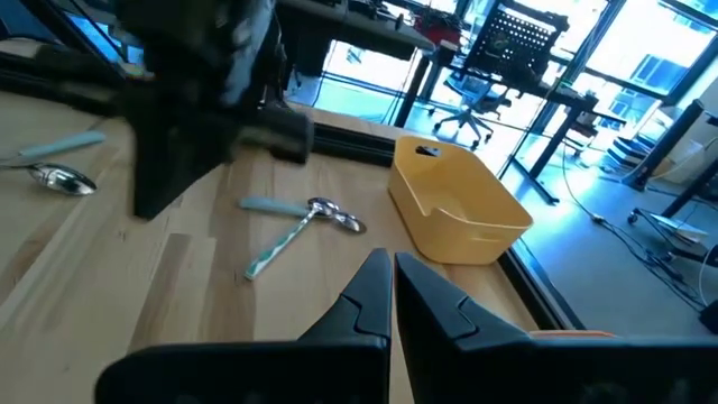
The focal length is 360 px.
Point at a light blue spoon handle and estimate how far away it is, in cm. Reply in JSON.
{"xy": [260, 263], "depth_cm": 35.9}
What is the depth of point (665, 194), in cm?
401.4
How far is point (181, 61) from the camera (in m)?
0.225
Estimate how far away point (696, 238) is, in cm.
276.0
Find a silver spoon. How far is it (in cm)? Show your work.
Pixel: (58, 177)
Edges: (21, 165), (95, 189)
Size in pixels = √((95 − 21)² + (189 − 165)²) = 78 px
True size ≈ 7.8 cm
Distance from the camera = focal length × true size / size in pixels = 360 × 7.8 / 78 = 36.0 cm
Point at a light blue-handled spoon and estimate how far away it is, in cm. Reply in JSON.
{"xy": [322, 207], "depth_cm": 46.2}
